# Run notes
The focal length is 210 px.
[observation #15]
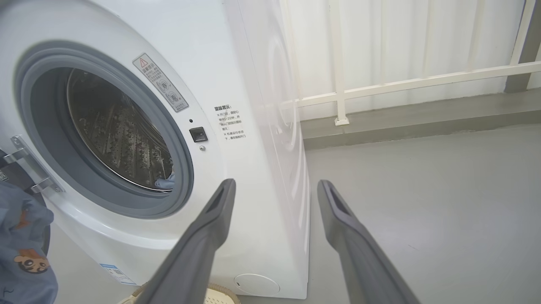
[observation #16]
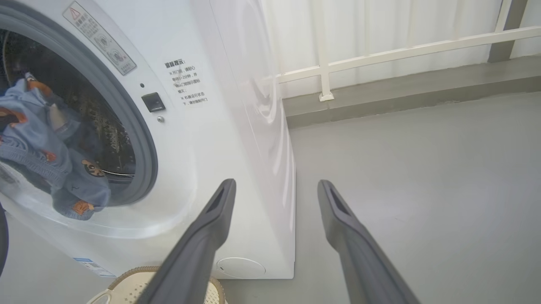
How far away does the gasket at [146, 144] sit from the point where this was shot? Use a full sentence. The camera is separated from the gasket at [146, 144] by 28.2 centimeters.
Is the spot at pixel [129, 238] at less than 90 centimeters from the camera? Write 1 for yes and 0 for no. 1
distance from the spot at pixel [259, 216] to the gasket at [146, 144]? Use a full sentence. The spot at pixel [259, 216] and the gasket at [146, 144] sit about 19.6 centimeters from each other.
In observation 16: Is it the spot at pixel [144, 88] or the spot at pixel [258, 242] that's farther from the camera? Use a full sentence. Comparing the spot at pixel [144, 88] with the spot at pixel [258, 242], the object at greater depth is the spot at pixel [258, 242].
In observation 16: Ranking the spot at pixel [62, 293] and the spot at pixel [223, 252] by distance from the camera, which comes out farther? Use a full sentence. Of the pair the spot at pixel [62, 293] and the spot at pixel [223, 252], the one farther out is the spot at pixel [62, 293].
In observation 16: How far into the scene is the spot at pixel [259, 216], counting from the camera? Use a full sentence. The spot at pixel [259, 216] appears at a camera distance of 32.3 centimeters.
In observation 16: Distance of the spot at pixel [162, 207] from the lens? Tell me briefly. The spot at pixel [162, 207] sits 36.6 centimeters from the camera.
